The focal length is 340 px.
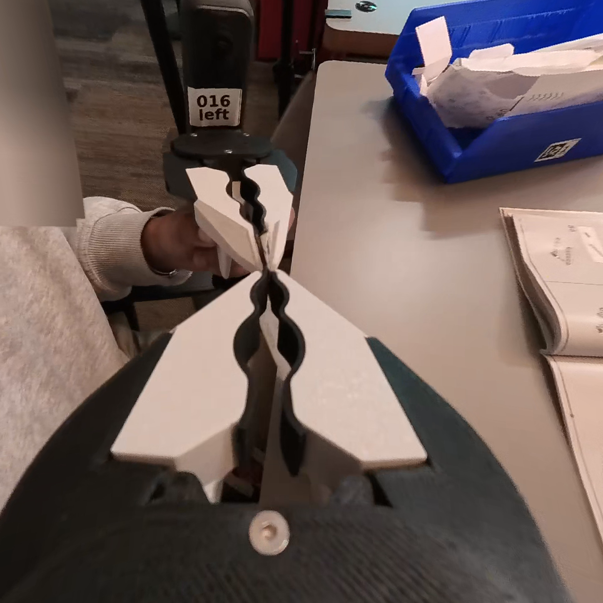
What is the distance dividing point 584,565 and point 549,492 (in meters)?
0.052

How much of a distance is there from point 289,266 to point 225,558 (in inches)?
15.71

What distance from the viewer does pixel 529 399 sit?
344 millimetres

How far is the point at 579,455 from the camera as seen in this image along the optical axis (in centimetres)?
32.3

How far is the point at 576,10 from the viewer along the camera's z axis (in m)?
0.500

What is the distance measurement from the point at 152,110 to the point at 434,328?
1.652 m

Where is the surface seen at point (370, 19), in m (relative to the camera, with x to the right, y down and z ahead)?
(0.107, -0.455, 0.553)

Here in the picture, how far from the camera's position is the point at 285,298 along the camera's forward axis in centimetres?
11.7

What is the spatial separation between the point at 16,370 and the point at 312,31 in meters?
1.926

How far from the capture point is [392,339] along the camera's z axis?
14.10 inches

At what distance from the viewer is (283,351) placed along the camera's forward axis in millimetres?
114

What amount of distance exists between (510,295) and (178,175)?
1.196 feet

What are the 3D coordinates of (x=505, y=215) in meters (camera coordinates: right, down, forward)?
(0.246, -0.105, 0.436)

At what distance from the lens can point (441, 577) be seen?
0.048 meters

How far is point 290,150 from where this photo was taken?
28.46 inches

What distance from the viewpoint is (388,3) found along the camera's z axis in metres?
0.579

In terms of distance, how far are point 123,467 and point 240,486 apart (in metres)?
0.337

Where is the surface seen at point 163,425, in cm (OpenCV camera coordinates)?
(-2.9, 2.6, 6.7)
